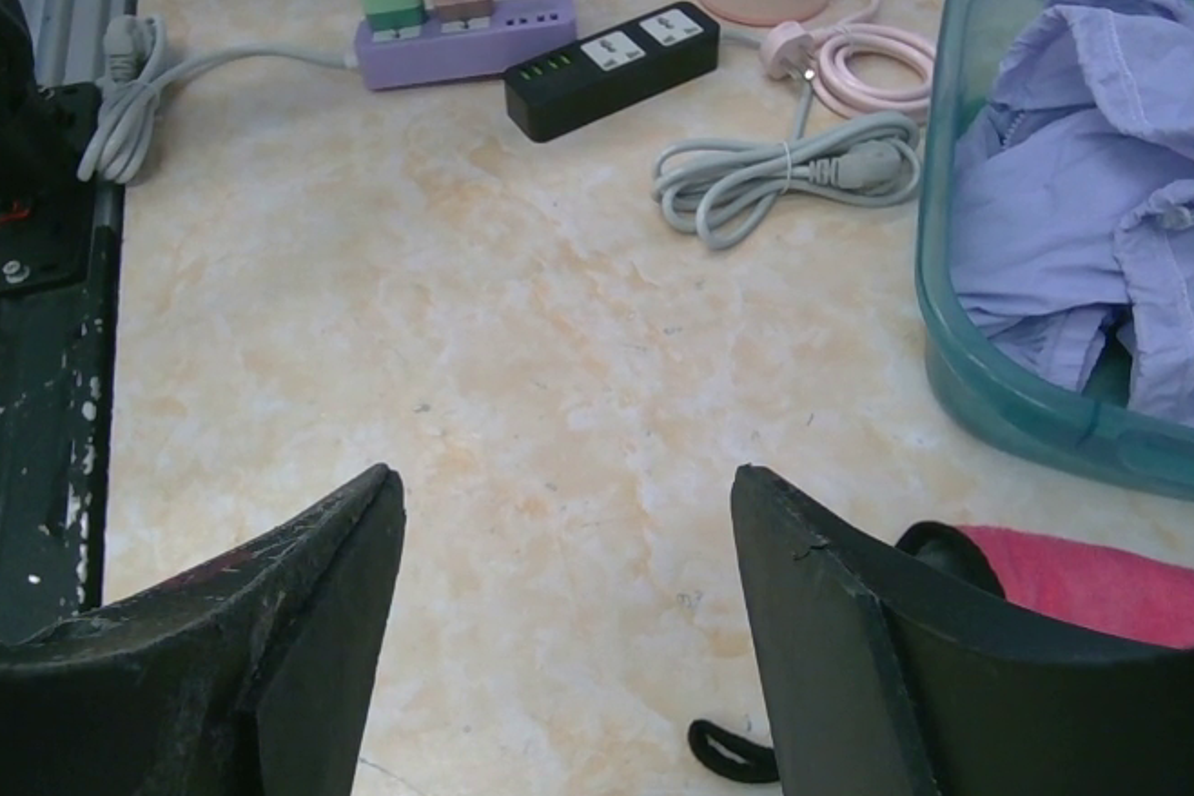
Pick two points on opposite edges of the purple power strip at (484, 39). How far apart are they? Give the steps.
Real span ≈ 15.5 cm
Edges: (358, 60), (575, 25)
Span in pixels = √((575 - 358)² + (60 - 25)²) = 220 px
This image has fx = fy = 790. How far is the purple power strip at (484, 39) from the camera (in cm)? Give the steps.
Distance from the camera = focal length · real span / span in pixels = 790 · 15.5 / 220 = 55.7 cm
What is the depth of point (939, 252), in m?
0.361
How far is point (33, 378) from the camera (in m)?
0.437
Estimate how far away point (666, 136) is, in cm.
53.6
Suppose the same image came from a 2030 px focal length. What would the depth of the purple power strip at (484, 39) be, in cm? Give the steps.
Distance from the camera = focal length · real span / span in pixels = 2030 · 15.5 / 220 = 143.0 cm
